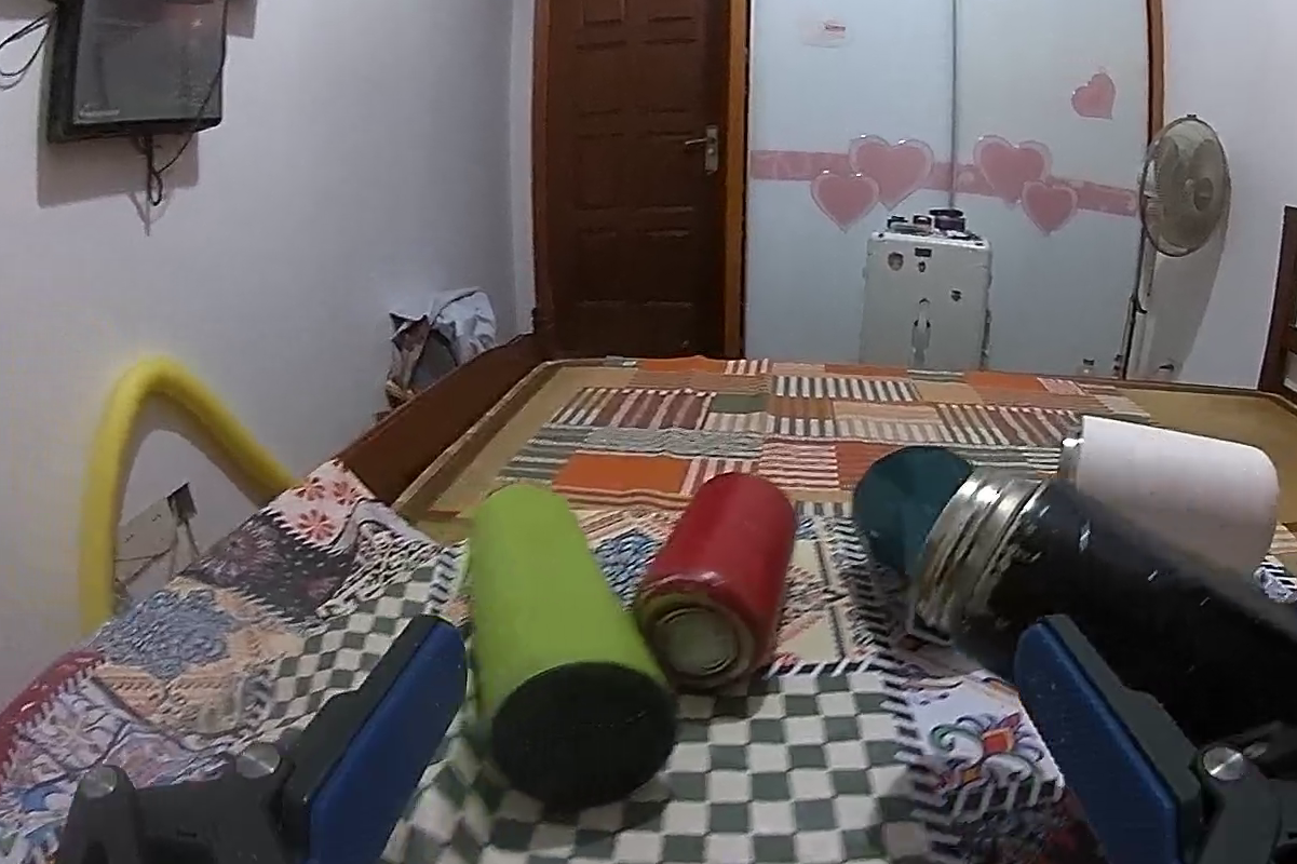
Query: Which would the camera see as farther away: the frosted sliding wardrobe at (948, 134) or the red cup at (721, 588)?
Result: frosted sliding wardrobe
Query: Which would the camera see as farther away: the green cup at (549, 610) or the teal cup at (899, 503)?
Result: teal cup
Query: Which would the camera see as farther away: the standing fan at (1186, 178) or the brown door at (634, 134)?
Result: brown door
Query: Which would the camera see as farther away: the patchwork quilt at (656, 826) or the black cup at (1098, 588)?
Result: patchwork quilt
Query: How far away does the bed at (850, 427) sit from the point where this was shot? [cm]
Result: 111.0
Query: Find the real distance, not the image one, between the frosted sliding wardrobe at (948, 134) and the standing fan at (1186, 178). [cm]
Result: 82.9
